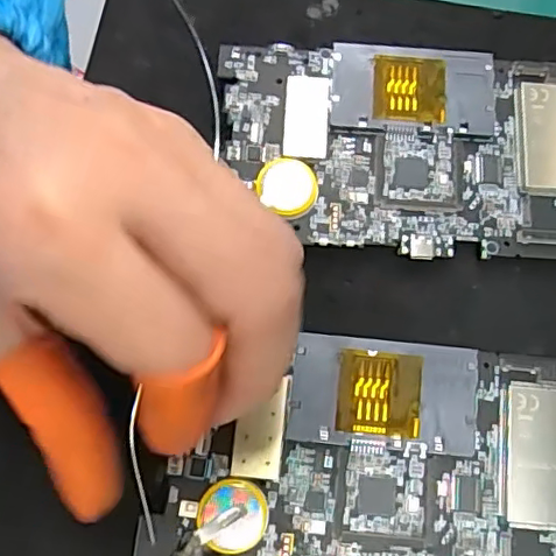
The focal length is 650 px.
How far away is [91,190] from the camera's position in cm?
13.1

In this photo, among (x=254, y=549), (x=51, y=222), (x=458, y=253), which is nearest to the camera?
(x=51, y=222)

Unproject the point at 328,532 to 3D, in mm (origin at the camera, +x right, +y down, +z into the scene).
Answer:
(15, 74, 192)

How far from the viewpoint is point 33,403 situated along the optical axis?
0.169 metres

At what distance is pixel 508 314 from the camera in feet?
0.684

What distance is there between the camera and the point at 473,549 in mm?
189

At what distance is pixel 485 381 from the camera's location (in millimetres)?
200

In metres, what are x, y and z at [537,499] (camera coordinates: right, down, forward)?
(0.077, 0.066, 0.190)

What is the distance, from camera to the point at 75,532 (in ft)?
0.660

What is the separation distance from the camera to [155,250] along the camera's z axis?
138 millimetres

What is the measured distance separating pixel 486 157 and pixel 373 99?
0.142 ft

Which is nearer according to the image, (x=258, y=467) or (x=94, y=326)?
(x=94, y=326)

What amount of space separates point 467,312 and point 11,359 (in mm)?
135

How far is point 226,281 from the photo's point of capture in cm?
14.3

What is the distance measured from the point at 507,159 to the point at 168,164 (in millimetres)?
126

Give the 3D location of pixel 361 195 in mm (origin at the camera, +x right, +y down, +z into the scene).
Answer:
(28, -28, 213)

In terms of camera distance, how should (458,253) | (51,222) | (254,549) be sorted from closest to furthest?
(51,222) → (254,549) → (458,253)

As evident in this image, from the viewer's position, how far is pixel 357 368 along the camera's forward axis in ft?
0.651

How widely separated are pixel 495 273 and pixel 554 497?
2.77 inches

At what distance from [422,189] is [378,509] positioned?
102mm

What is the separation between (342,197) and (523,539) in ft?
0.387
